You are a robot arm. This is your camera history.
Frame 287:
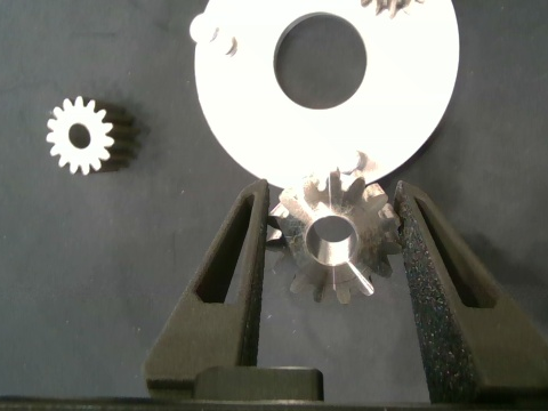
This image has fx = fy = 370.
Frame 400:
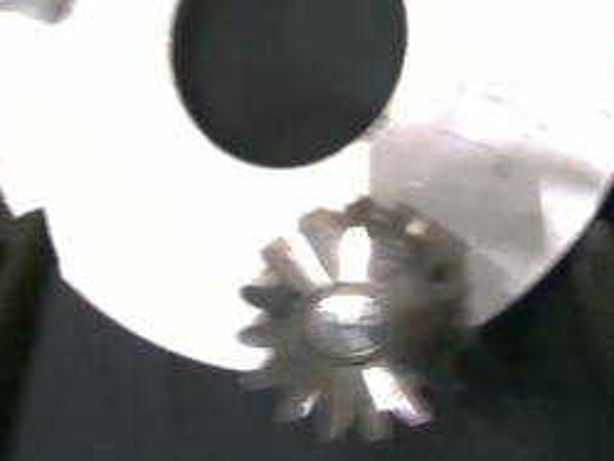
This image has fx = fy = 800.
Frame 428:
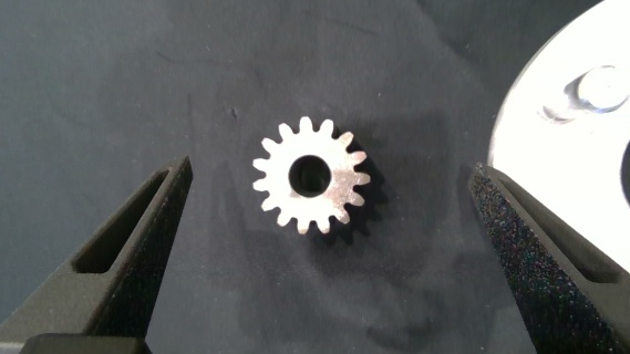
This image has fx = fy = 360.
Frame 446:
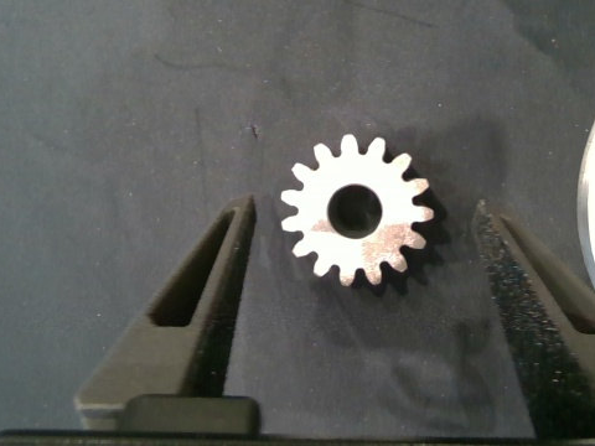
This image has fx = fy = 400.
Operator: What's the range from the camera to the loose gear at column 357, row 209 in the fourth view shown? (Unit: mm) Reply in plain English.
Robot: The loose gear at column 357, row 209 in the fourth view shown sits about 131 mm away.
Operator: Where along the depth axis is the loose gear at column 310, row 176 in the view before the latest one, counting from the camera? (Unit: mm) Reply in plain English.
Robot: Depth: 151 mm.
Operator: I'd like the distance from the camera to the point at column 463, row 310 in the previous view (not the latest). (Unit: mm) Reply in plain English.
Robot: Estimated at 152 mm.
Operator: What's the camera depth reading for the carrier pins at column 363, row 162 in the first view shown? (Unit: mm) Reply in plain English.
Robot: I'd say 192 mm.
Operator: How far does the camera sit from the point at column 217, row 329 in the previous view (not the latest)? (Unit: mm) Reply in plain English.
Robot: Depth: 162 mm.
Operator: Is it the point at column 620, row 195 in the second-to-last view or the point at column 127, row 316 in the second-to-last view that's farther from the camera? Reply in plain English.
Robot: Probably the point at column 620, row 195 in the second-to-last view.
